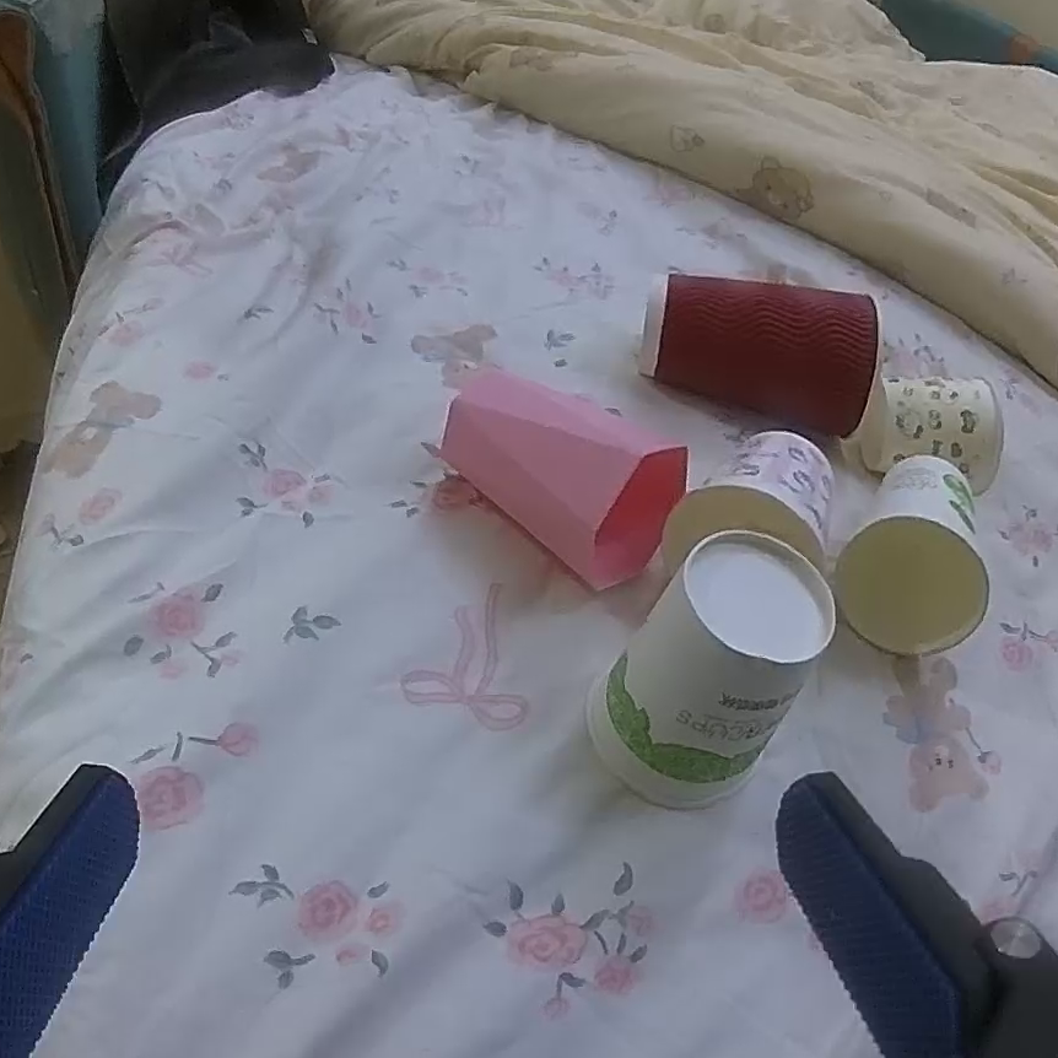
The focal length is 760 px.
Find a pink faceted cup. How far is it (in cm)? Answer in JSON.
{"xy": [562, 491], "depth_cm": 28.5}
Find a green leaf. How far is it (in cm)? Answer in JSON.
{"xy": [918, 559], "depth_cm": 26.9}
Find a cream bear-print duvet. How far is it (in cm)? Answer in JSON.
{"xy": [1004, 141], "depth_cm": 61.4}
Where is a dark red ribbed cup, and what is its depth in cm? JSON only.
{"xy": [765, 356], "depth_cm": 36.1}
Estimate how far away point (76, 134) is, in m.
0.44
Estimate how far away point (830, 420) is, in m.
0.37
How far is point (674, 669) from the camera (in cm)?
22.2
